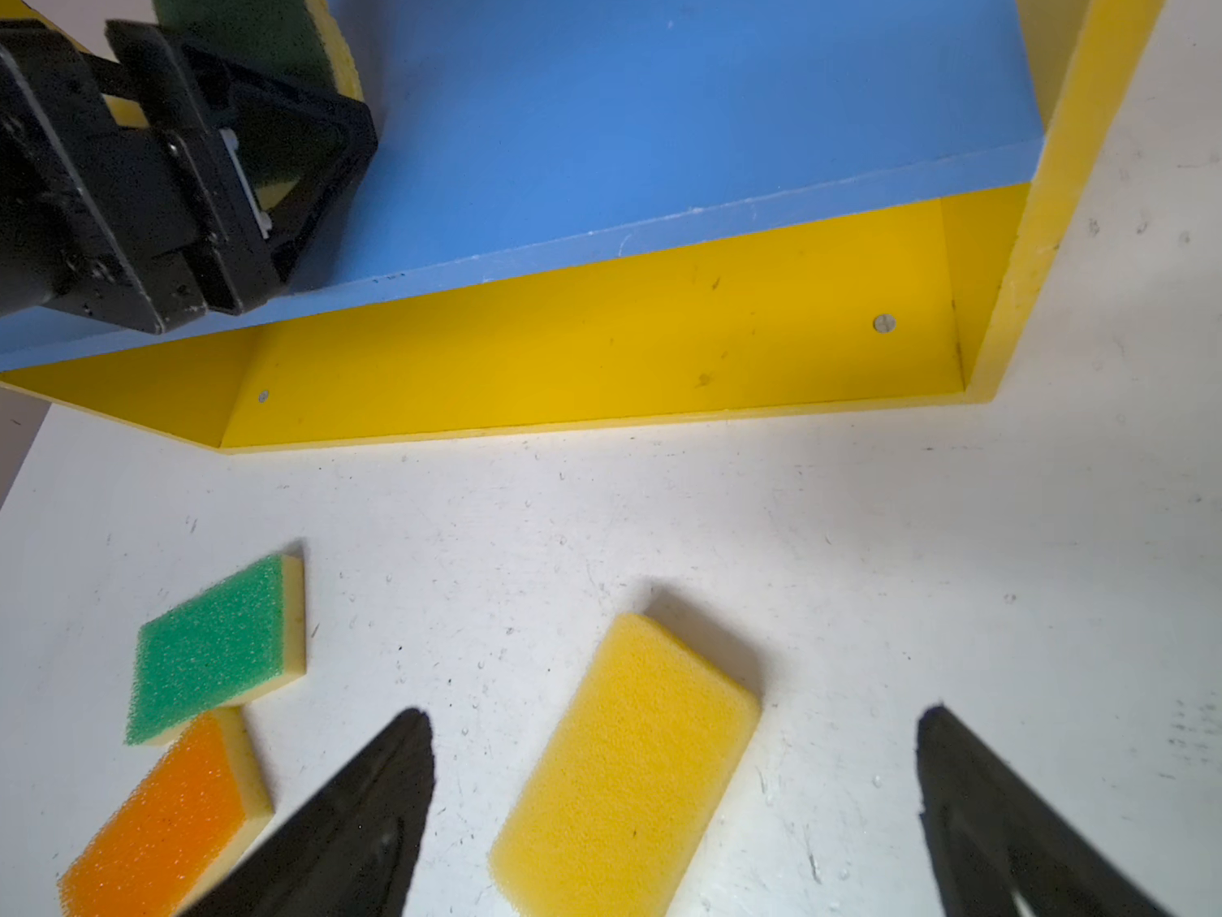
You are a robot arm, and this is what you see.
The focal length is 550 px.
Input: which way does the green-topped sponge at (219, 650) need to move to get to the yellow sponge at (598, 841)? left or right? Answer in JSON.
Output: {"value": "right"}
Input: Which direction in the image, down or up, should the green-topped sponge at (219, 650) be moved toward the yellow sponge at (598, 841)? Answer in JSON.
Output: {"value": "down"}
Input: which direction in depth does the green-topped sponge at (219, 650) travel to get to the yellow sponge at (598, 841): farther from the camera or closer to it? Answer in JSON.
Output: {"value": "closer"}
